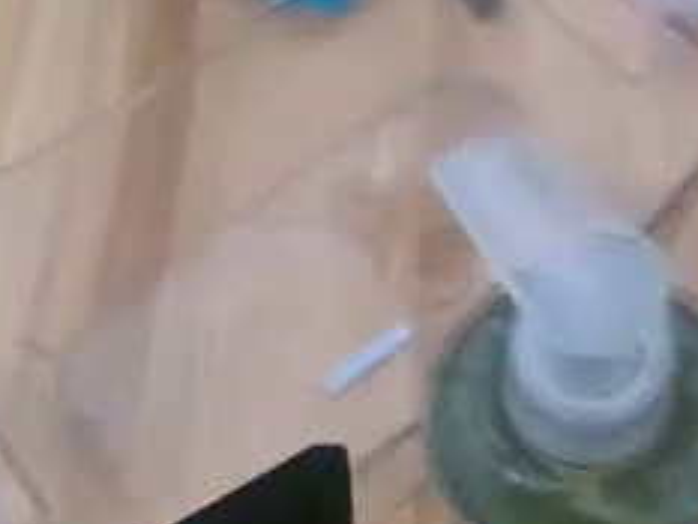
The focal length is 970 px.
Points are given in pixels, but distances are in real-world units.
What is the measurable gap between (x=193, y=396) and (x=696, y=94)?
0.256 metres

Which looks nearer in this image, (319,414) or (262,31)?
(319,414)

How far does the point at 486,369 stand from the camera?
0.567 ft

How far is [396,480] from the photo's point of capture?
37.3 cm

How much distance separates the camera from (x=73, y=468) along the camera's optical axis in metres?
0.402

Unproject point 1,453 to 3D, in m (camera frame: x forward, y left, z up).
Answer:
(0.411, 0.133, -0.076)

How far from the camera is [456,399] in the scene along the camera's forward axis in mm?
178

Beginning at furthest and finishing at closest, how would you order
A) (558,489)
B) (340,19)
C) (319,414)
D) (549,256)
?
(340,19) → (319,414) → (558,489) → (549,256)

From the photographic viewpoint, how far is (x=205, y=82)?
47.9cm

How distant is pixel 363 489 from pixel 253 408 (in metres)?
0.057

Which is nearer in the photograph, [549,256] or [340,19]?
[549,256]

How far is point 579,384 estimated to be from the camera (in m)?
0.139

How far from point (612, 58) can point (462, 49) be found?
7.1 cm

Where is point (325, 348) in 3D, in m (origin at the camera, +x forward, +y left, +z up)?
(0.405, 0.008, -0.036)

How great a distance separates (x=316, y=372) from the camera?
1.314 feet

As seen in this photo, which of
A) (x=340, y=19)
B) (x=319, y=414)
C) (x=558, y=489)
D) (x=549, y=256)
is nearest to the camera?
(x=549, y=256)

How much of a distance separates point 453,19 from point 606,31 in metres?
0.073

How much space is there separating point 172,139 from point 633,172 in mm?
208

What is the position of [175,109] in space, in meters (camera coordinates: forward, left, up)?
(0.475, 0.076, 0.069)

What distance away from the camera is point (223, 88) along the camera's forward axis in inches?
18.74

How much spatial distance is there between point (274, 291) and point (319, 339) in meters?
0.030

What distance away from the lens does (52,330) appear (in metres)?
0.432
